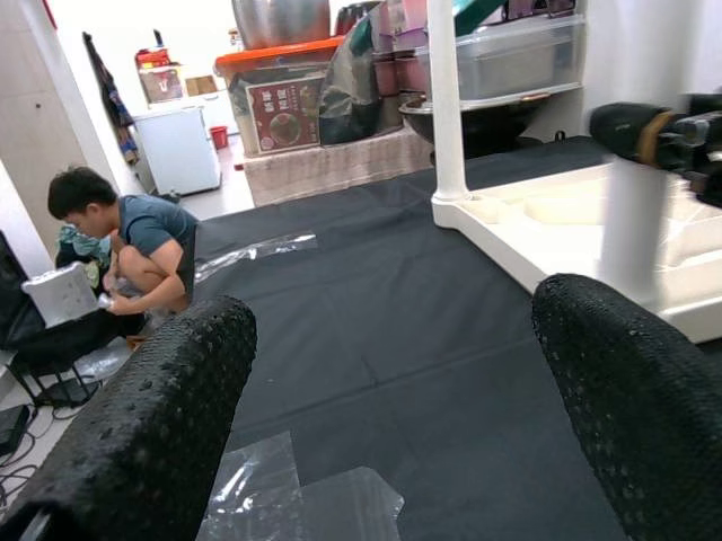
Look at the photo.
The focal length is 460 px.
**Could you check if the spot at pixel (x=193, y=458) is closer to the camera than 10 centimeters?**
Yes.

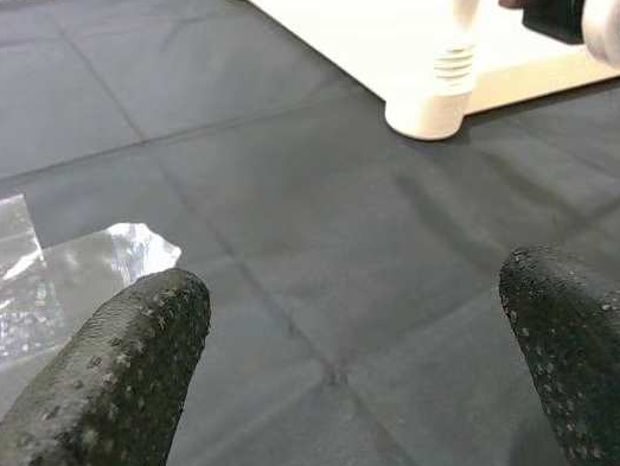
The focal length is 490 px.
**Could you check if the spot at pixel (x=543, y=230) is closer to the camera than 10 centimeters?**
No.

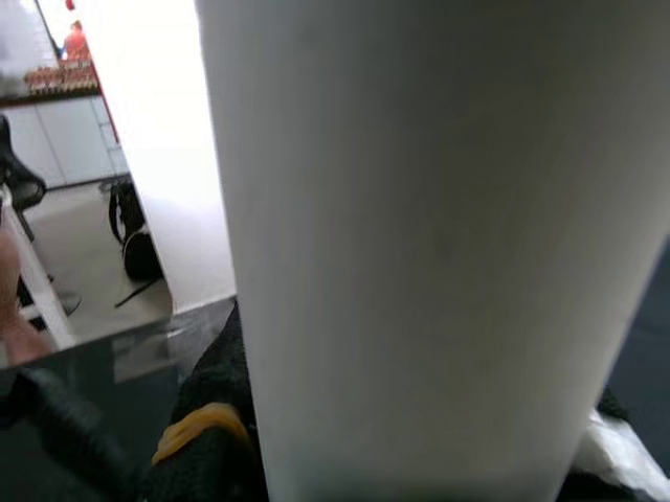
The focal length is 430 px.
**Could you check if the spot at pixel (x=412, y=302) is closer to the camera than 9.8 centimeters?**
Yes.

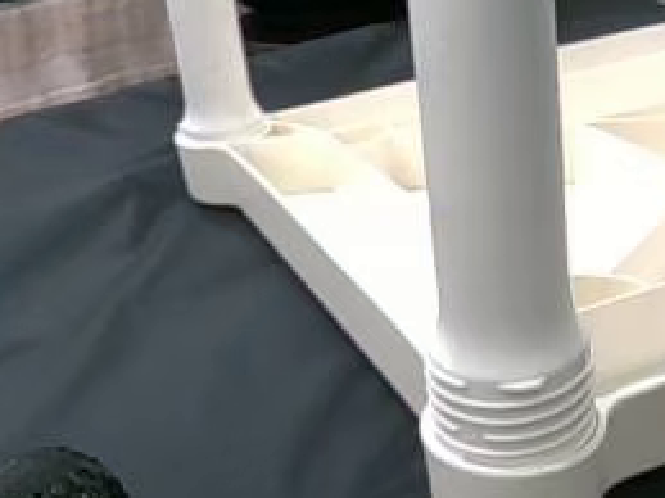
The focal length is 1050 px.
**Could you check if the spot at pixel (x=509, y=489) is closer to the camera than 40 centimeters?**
Yes.

